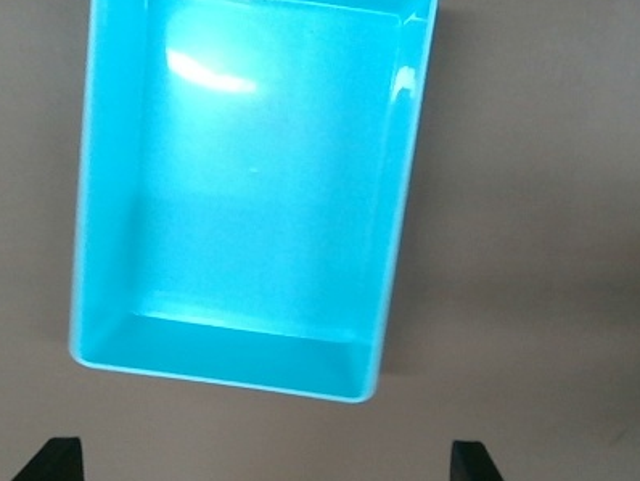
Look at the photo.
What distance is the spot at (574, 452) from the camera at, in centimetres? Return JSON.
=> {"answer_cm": 62.4}
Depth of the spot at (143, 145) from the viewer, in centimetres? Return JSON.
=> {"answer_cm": 55.6}
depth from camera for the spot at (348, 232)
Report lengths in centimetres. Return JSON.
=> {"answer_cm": 57.3}
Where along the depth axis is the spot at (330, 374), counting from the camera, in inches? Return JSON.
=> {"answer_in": 21.1}
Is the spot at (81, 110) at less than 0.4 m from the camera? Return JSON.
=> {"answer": false}
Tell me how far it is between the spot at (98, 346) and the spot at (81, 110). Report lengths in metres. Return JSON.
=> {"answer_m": 0.210}
